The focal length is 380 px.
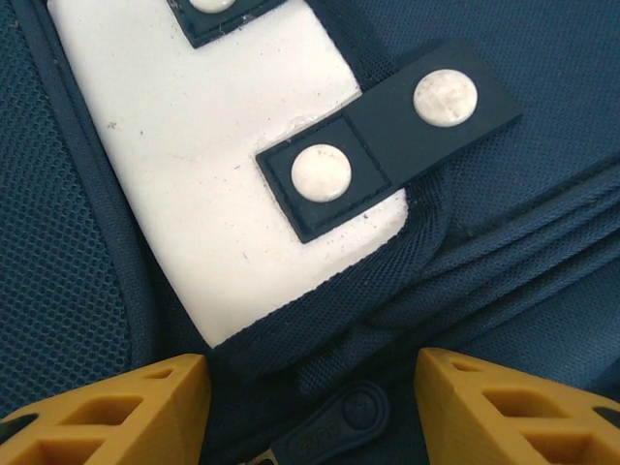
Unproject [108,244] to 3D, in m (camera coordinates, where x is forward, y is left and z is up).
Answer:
(0.092, 0.049, -0.004)

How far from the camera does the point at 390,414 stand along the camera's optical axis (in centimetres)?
9.1

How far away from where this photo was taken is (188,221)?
0.092 meters

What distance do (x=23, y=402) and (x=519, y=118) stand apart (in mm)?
135

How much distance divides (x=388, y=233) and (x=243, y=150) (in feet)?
0.136

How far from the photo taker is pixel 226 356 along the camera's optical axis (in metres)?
0.085

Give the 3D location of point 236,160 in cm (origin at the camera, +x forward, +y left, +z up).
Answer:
(9.5, 1.7, 1.7)

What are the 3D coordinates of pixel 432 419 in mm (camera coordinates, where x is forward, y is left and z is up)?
(82, -28, -42)

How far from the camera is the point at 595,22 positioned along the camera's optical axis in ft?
0.330

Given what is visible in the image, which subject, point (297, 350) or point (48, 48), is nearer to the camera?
point (297, 350)

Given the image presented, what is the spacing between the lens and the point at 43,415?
0.063 meters

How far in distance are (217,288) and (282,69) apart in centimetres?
5.9

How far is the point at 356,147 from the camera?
9.2 cm

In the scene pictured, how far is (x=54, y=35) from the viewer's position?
10.5 cm

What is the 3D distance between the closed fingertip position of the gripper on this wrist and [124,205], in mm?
63

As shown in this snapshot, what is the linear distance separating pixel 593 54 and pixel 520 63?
0.062ft

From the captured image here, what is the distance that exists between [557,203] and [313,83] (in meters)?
0.066

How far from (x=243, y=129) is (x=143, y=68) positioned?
0.034 metres

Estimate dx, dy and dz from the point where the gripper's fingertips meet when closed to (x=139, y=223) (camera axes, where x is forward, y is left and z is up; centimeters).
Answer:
(0.3, 4.4, 3.6)

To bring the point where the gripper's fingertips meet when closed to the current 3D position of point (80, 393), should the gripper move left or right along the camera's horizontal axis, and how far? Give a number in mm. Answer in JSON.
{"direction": "left", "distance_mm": 43}

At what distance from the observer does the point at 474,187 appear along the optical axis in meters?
0.091

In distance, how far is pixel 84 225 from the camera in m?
0.094
